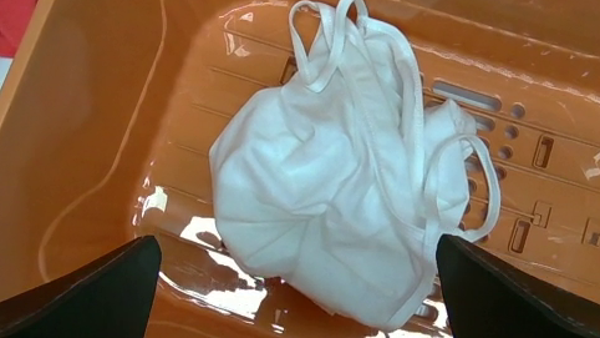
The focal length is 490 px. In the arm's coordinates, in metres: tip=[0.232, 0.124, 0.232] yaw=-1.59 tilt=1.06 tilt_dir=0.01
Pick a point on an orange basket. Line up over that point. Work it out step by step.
Orange basket: at (62, 111)
Going straight down, the gripper lands at: (313, 265)
Offset right in the image ≈ -0.128 m
Offset up in the image ≈ 0.077 m
Image right, in the arm's axes = (cos(yaw), sin(yaw)) = (cos(-1.59), sin(-1.59)) = (-0.019, -1.000)
Image up, in the arm's axes = (-sin(yaw), cos(yaw)) = (1.000, -0.019)
Move = offset right × image right + offset up × image up = -0.128 × (-0.019, -1.000) + 0.077 × (1.000, -0.019) = (0.079, 0.127) m
New position = tip + move = (0.232, 0.124) + (0.079, 0.127) = (0.311, 0.251) m
Length of the move = √(0.079² + 0.127²) = 0.150 m
Lined up before moving (within 0.02 m)? 0.150 ≥ 0.02, so no
